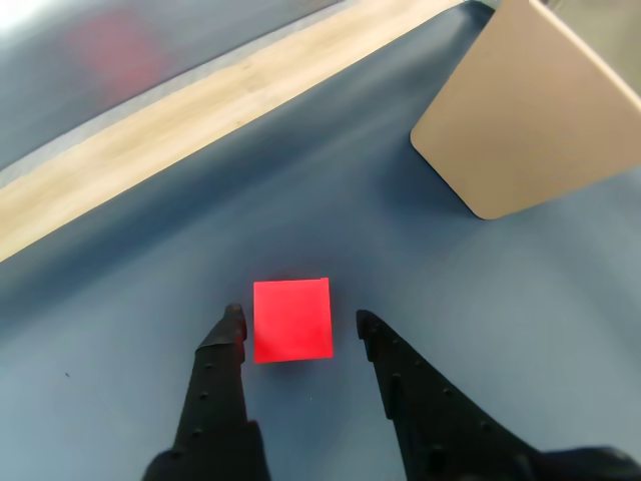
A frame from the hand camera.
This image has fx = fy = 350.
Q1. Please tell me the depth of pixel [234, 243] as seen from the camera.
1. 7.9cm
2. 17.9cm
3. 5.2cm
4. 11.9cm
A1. 2

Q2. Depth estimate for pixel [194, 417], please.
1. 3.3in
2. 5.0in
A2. 1

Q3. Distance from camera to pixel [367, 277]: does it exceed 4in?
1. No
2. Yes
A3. 2

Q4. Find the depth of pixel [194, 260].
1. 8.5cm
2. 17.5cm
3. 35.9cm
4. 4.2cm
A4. 2

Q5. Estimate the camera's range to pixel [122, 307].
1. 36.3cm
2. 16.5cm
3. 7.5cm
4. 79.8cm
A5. 2

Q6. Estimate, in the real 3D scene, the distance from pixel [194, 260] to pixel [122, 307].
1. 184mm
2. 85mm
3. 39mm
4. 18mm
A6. 3

